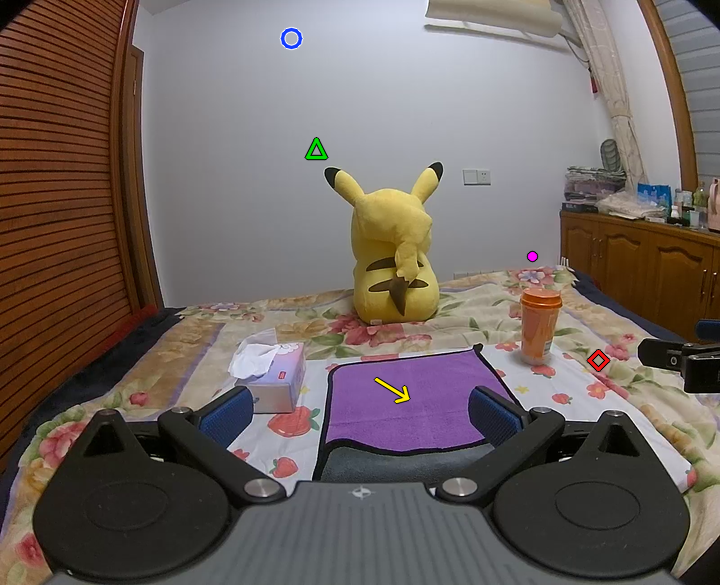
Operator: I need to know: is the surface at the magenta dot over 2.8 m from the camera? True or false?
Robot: false
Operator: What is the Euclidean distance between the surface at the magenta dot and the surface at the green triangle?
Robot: approx. 1.455 m
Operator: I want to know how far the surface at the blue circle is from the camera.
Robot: approx. 1.425 m
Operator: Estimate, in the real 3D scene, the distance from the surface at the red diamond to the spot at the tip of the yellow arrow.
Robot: approx. 0.425 m
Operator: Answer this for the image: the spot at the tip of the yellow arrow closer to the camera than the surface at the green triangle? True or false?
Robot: true
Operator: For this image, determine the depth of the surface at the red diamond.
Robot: approx. 0.569 m
